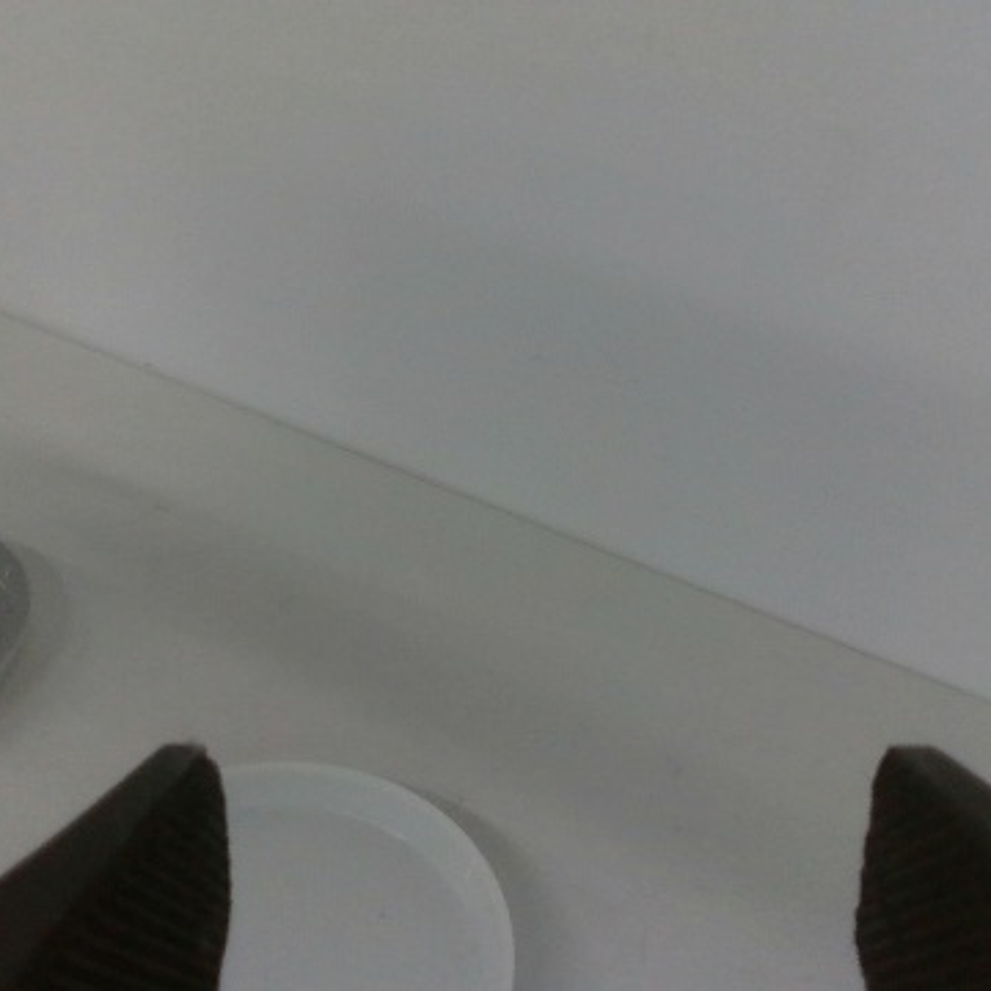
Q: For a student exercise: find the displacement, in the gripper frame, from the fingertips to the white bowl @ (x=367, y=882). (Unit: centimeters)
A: Approximately 6 cm left, 26 cm down and 33 cm forward.
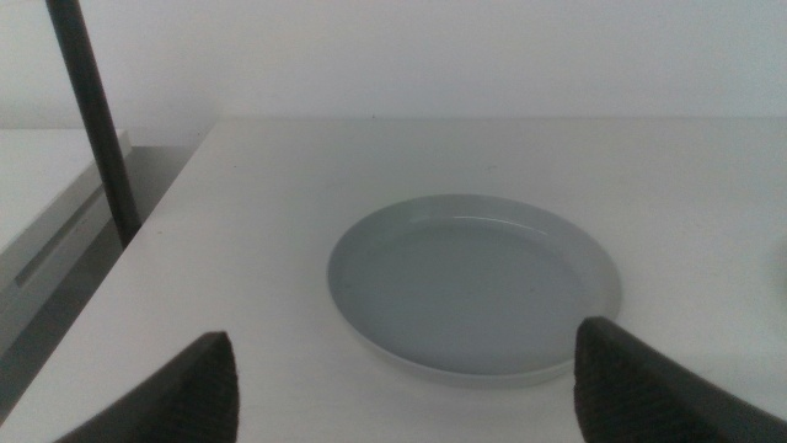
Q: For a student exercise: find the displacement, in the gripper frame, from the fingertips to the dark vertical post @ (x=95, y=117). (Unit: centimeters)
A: Approximately 21 cm left, 0 cm up and 29 cm forward.
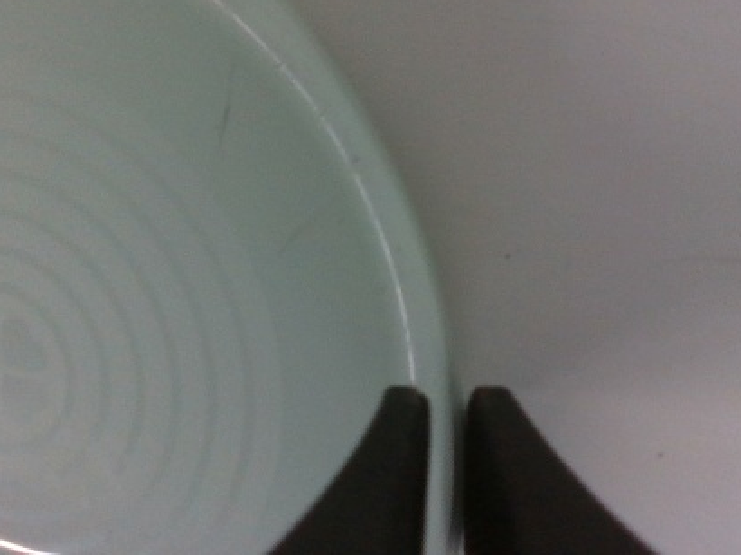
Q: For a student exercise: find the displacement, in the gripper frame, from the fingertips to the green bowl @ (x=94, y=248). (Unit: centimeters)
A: Approximately 6 cm left, 2 cm up and 4 cm forward.
